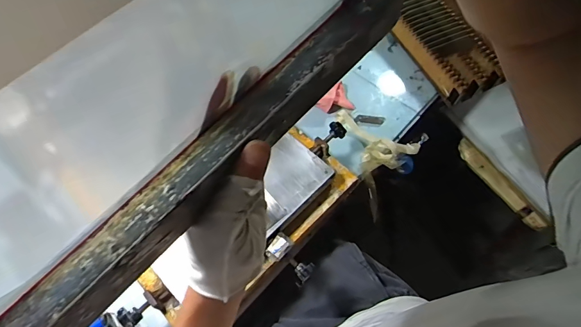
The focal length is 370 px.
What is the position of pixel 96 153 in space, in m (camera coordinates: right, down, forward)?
(-0.404, -0.021, 0.775)

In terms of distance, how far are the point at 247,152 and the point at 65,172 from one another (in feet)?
2.13

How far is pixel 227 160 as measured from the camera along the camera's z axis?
9.22 inches

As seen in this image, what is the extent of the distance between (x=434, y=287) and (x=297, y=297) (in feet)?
2.34

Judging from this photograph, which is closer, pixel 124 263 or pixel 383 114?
pixel 124 263

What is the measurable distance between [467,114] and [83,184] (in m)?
0.91

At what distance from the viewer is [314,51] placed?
257mm

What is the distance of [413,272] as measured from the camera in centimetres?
124.2

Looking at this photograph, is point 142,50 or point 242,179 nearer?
point 242,179

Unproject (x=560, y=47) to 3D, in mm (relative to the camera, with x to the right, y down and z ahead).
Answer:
(201, -86, 277)

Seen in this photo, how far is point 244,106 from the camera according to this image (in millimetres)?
245

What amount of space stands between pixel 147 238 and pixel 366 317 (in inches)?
20.57

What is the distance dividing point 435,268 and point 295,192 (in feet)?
2.67

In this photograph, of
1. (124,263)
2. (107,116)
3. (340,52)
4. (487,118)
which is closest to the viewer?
(124,263)

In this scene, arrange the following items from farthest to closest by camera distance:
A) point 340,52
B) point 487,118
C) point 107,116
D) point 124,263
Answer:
point 487,118 → point 107,116 → point 340,52 → point 124,263

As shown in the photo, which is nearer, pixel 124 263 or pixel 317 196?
pixel 124 263

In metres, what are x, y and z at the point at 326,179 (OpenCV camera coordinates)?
(0.064, 0.028, 0.658)

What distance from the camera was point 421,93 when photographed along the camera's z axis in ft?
2.80

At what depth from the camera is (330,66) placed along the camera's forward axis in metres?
0.26

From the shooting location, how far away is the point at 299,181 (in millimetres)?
656

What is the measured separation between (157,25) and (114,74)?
0.14 meters

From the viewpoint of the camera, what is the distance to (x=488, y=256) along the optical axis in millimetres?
1564

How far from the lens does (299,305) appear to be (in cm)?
69.8
